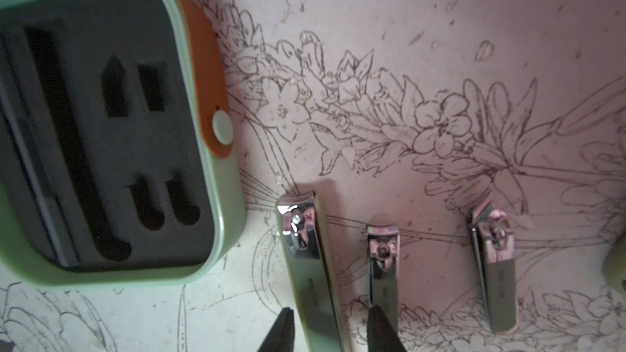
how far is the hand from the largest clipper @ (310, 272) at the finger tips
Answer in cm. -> Around 2.1 centimetres to the largest clipper @ (310, 272).
